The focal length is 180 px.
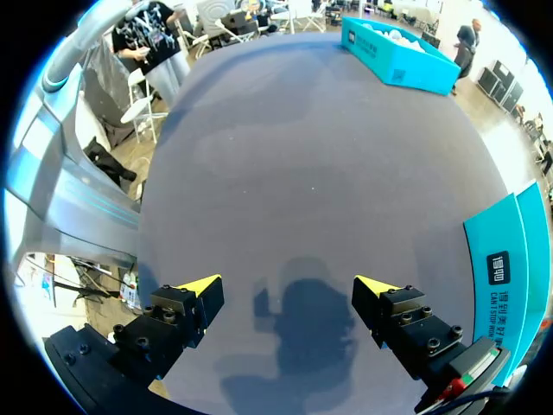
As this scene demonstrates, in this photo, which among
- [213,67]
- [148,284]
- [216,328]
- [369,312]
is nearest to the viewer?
[369,312]

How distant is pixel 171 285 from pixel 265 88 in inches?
18.99

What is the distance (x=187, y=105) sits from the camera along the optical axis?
0.41 metres

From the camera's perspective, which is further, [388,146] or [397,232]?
[388,146]

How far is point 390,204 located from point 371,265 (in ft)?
0.33

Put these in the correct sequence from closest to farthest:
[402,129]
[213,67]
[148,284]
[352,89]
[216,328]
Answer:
[216,328], [148,284], [402,129], [352,89], [213,67]

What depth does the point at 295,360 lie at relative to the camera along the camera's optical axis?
0.20 metres

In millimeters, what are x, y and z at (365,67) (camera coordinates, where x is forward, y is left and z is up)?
(400, -244, 458)

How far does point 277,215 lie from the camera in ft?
0.88

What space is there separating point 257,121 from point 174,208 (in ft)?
0.79

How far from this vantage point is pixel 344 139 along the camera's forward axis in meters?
0.30

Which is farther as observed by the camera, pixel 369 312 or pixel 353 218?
pixel 353 218

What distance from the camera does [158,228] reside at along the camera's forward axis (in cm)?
28.2

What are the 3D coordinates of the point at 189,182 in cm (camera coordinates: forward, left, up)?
(30.7, 18.9, 5.7)

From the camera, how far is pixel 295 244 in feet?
0.83

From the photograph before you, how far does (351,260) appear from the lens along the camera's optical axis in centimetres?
23.7

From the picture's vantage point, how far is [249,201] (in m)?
0.28

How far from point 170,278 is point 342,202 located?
312 millimetres

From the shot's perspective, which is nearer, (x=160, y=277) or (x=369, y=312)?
(x=369, y=312)

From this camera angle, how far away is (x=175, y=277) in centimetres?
25.0

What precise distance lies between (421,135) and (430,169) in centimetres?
9.2

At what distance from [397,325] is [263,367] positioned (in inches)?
9.58

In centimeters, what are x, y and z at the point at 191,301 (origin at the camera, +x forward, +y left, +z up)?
(7.1, 4.7, -4.2)
